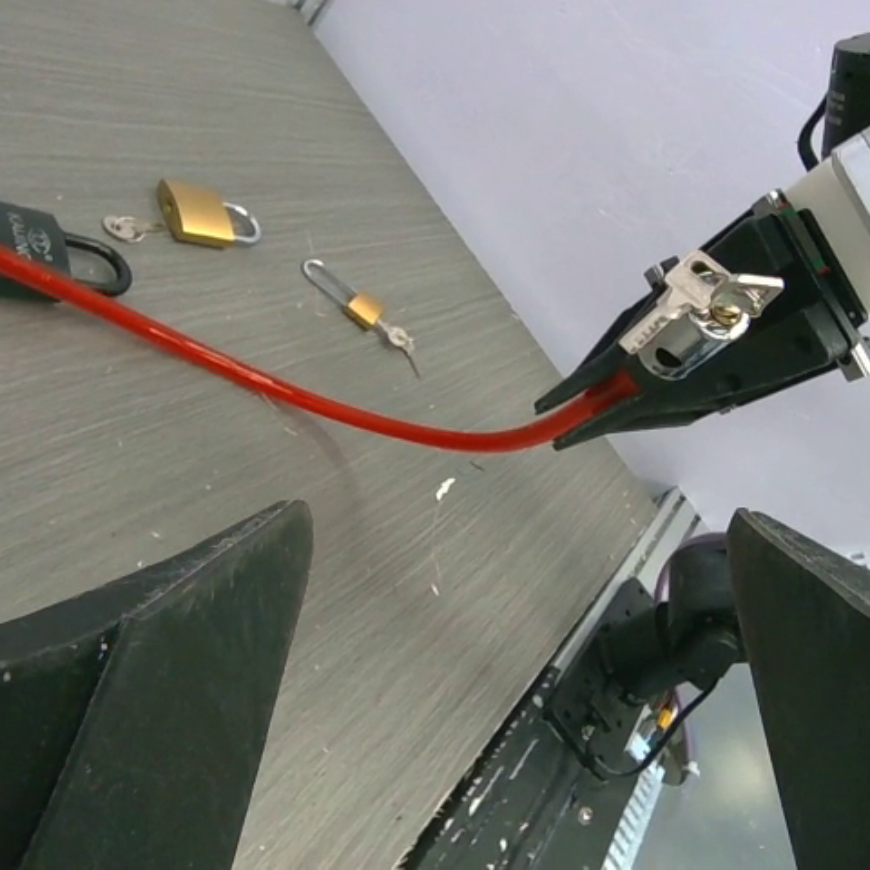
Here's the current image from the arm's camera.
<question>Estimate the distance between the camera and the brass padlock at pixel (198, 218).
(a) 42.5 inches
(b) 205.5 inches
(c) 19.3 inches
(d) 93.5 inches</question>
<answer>(c) 19.3 inches</answer>
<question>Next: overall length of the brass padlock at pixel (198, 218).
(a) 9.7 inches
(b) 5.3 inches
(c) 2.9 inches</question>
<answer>(c) 2.9 inches</answer>
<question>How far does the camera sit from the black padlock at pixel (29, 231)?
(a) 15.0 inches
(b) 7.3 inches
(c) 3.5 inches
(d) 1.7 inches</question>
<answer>(a) 15.0 inches</answer>
